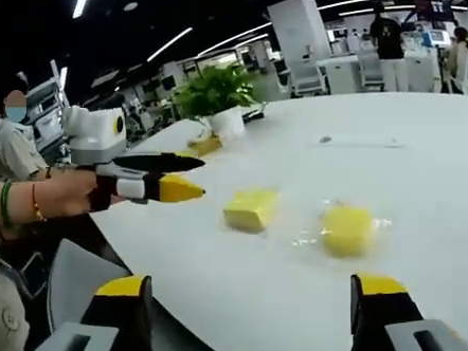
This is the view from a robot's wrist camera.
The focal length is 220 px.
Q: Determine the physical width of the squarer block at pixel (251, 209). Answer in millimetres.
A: Just about 96 millimetres.
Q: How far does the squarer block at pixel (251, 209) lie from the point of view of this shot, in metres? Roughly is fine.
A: Its depth is about 0.40 metres.
